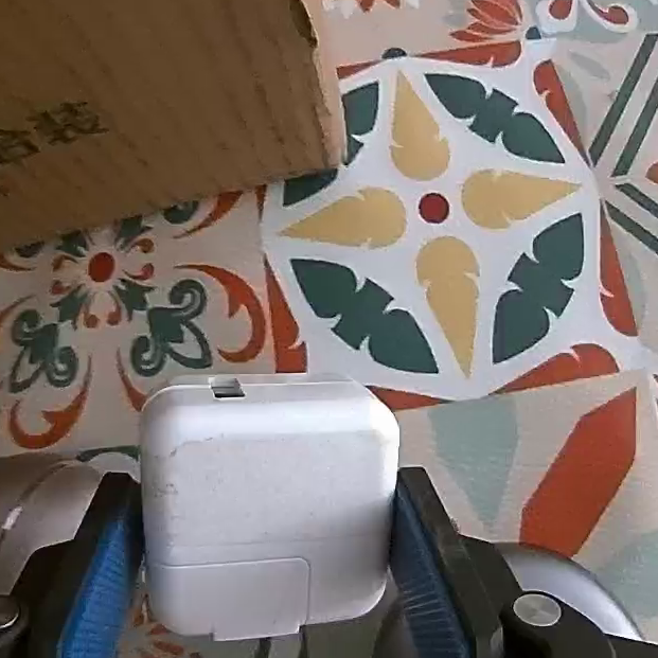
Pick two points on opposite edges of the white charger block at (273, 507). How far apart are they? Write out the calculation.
Actual size ~ 4.1 cm
Edges: (143, 507), (390, 507)
Size in the image = 390 - 143 = 247 px
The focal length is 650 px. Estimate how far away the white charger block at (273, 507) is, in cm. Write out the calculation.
Depth = focal length * actual size / size in the image = 650 * 4.1 / 247 = 10.8 cm
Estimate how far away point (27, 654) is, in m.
0.070
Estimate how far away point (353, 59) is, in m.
0.179
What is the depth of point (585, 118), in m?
0.159
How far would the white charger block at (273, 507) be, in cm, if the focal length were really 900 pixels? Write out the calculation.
Depth = focal length * actual size / size in the image = 900 * 4.1 / 247 = 14.9 cm
